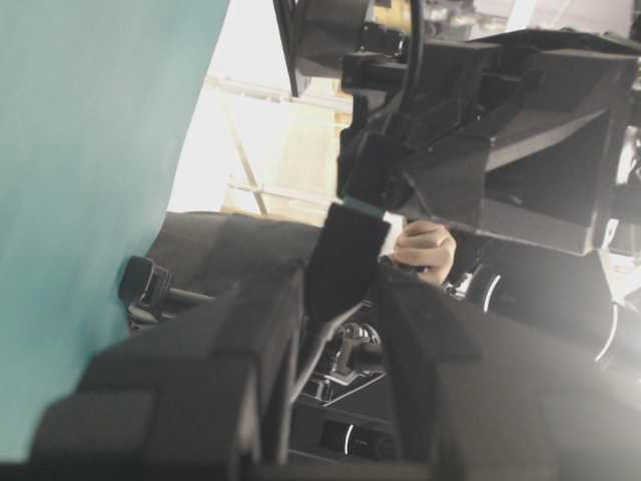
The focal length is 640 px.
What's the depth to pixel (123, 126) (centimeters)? 41 cm.
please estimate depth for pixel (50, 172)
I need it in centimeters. 35 cm.
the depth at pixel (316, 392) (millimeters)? 501 mm.
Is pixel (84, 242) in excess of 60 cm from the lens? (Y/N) N.
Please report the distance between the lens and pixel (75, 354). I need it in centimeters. 41 cm.
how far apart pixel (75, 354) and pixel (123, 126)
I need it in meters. 0.15 m.
